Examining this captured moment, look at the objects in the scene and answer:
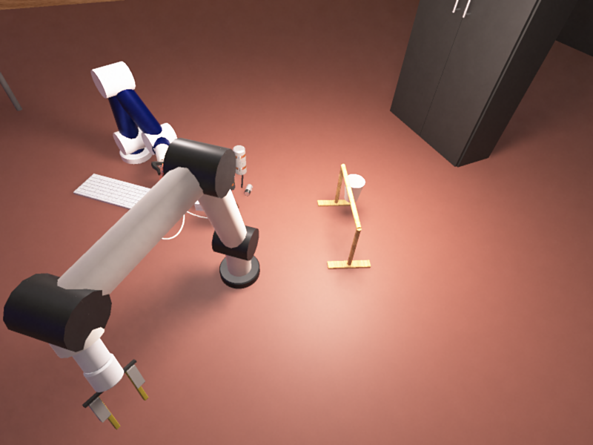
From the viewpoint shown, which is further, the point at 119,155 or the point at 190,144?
the point at 119,155

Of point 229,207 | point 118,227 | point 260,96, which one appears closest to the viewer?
point 118,227

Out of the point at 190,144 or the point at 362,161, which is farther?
the point at 362,161

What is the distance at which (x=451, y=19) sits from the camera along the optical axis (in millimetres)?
1508

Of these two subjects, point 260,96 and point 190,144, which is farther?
point 260,96

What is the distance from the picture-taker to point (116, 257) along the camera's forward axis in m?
0.63

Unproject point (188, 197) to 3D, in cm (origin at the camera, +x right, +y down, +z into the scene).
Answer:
(-22.0, -5.1, 70.7)

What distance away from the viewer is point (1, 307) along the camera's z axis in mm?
1124

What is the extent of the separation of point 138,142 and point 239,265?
84.8 cm

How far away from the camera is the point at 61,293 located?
22.97 inches

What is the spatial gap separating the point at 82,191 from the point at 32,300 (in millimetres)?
1043

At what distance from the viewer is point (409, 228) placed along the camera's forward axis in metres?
1.44

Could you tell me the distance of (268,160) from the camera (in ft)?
5.56

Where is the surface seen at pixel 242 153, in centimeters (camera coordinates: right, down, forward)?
(-23.6, -30.1, 152.7)

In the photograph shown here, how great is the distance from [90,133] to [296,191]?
112.1 centimetres

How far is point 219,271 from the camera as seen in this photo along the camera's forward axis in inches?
47.94

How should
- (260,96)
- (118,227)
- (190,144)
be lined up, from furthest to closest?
(260,96) → (190,144) → (118,227)

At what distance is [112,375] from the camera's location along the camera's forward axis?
66.1 centimetres

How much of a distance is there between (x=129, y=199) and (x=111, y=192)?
9.3cm

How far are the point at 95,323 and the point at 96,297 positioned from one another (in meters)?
0.05

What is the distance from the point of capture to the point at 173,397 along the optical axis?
97.0 cm

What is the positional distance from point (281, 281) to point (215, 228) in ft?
1.24

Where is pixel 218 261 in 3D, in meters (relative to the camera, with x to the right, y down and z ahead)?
(-0.289, 0.144, 1.284)
